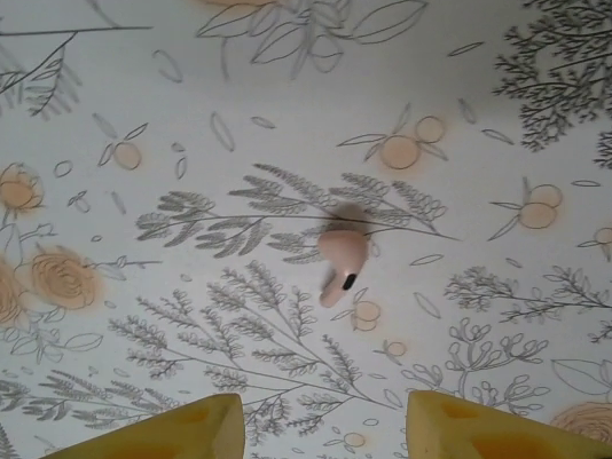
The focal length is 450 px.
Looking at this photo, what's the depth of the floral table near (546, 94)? ~123 millimeters
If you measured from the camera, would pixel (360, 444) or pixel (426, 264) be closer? Pixel (426, 264)
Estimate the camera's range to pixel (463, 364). ~167 millimeters
